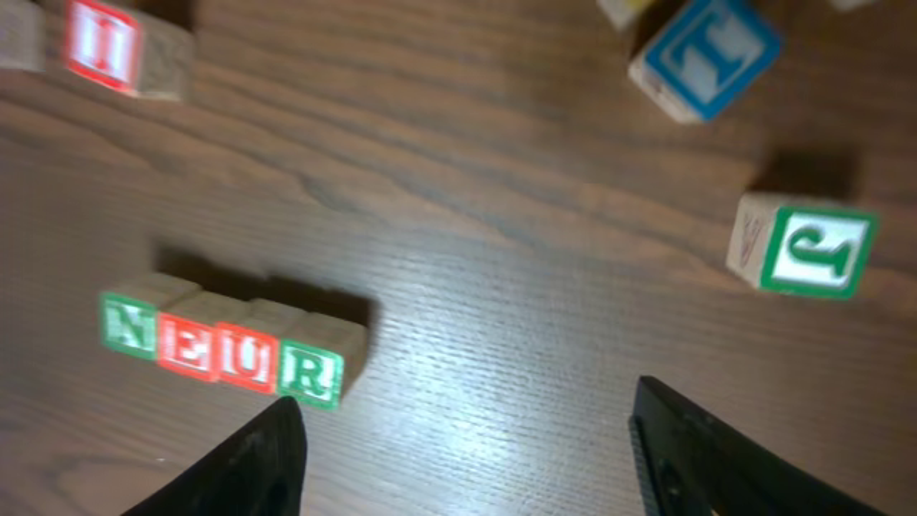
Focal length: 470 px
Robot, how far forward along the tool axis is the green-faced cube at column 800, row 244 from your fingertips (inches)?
2.8 inches

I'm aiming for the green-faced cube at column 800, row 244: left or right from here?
Right

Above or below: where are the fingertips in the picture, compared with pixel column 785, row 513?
Above

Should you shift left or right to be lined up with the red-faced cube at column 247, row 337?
Left

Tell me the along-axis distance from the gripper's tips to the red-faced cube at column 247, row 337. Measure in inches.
4.0 inches

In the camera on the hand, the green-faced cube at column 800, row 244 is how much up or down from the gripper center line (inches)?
0.4 inches up

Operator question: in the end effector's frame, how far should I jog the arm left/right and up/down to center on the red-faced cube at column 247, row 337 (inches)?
3.7 inches left, then 1.9 inches down

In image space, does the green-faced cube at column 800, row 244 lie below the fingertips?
No

